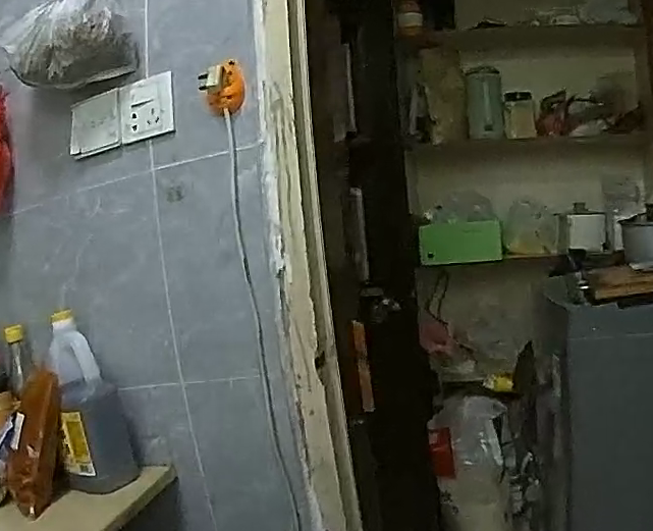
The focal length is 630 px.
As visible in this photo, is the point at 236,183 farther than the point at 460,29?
No

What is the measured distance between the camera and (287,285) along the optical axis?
2.667 feet

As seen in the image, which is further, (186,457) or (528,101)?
(528,101)

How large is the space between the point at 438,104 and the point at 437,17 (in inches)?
11.94

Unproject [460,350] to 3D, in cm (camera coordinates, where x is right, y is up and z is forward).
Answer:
(43.1, -26.9, 196.7)

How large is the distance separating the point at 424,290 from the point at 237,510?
1340 mm

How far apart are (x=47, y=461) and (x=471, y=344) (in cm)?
145.8

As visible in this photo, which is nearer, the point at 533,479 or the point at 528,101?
the point at 533,479

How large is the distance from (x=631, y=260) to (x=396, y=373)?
2.113 ft

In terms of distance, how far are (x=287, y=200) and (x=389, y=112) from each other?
34.49 inches

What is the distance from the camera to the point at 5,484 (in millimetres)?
816

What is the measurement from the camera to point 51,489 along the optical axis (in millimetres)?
796

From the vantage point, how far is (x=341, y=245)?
930mm

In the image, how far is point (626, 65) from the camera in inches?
74.26

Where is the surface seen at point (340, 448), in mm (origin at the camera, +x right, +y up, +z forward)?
(17, -250, 835)

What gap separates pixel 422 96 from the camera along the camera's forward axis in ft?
6.548

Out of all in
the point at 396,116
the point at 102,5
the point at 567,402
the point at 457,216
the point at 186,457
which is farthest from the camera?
the point at 457,216

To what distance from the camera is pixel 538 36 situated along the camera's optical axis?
1.934 m

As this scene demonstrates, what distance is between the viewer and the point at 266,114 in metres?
0.797

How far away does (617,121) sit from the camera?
1852 mm

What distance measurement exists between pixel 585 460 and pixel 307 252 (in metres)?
0.667

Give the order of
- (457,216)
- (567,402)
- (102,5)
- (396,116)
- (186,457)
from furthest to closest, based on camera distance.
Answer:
(457,216) > (396,116) > (567,402) > (186,457) > (102,5)

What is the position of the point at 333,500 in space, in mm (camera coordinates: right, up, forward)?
(5, -323, 826)
